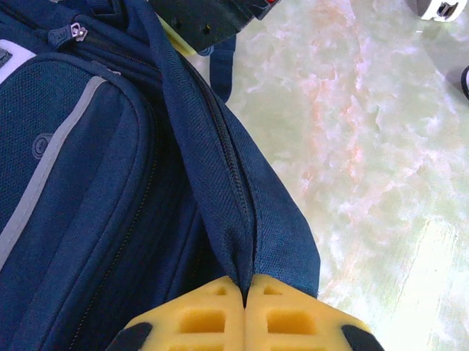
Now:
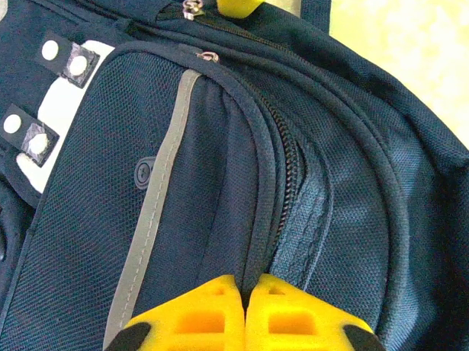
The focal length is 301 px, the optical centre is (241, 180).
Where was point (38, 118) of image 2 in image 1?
out of view
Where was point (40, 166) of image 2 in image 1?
out of view
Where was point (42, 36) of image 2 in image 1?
out of view
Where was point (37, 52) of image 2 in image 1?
out of view
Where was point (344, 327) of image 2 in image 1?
on the gripper
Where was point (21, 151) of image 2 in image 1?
out of view
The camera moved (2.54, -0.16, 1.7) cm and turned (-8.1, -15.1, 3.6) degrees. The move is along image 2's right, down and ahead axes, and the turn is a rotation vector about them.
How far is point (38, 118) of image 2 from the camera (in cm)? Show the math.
Match in image 1: out of view, so can't triangulate
Depth ≈ 21.2 cm
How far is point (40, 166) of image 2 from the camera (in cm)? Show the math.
Match in image 1: out of view, so can't triangulate
Depth ≈ 20.0 cm
